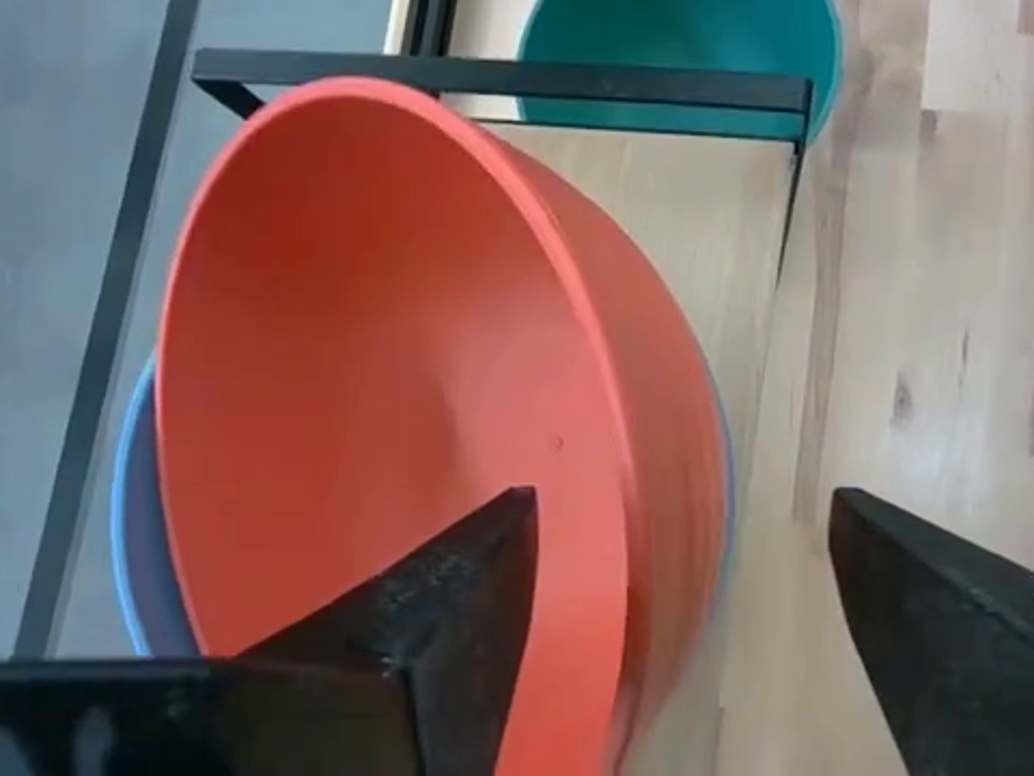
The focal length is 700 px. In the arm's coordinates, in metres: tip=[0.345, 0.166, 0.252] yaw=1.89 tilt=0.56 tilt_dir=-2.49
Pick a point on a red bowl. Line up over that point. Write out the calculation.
Red bowl: pixel (403, 367)
Going straight down, the gripper lands at: (746, 518)
Gap right in the image ≈ -0.083 m
Gap up in the image ≈ 0.041 m
Image right, in the arm's axes = (cos(yaw), sin(yaw)) = (cos(1.89), sin(1.89)) = (-0.314, 0.949)
Image up, in the arm's axes = (-sin(yaw), cos(yaw)) = (-0.949, -0.314)
Move = gap right * image right + gap up * image up = -0.083 * (-0.314, 0.949) + 0.041 * (-0.949, -0.314) = (-0.013, -0.092) m
New position = tip + move = (0.345, 0.166) + (-0.013, -0.092) = (0.332, 0.074) m
Distance to move = sqrt((-0.013)^2 + (-0.092)^2) = 0.093 m
Lined up before the move (within 0.02 m)? 0.093 >= 0.02, so no
